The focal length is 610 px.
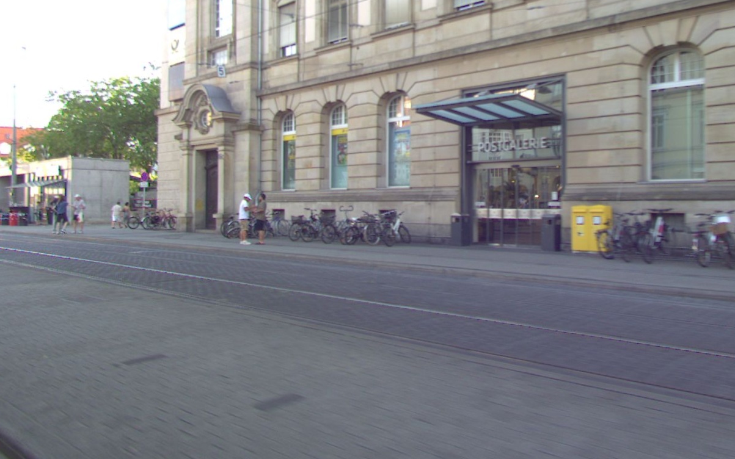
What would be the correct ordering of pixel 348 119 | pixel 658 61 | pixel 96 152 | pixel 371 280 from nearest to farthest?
pixel 371 280 < pixel 658 61 < pixel 348 119 < pixel 96 152

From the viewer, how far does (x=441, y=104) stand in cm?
1737

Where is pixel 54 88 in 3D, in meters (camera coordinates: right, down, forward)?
(-28.72, -12.68, 58.22)

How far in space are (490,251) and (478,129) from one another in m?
4.69

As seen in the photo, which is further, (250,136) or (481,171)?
(250,136)

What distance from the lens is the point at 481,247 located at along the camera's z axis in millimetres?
19986

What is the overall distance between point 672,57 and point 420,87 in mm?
8455

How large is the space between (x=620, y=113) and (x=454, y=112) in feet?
15.7

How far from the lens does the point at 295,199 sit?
2629 centimetres

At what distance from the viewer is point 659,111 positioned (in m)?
16.1

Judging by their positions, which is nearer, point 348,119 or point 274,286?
point 274,286

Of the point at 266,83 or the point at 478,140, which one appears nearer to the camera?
the point at 478,140

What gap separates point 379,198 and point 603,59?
955cm

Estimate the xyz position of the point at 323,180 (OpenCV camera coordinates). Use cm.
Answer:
(-179, -197, 2555)

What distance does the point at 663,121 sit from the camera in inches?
627

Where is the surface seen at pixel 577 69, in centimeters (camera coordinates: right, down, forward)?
(607, -450, 1695)

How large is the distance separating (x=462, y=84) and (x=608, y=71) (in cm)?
516

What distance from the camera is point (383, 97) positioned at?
22771 millimetres

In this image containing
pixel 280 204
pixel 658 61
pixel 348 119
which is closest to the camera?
pixel 658 61

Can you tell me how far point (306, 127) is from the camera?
85.4 ft

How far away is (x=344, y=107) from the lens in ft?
82.1

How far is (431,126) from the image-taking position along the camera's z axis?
2096cm

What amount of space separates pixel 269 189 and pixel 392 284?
1757 centimetres
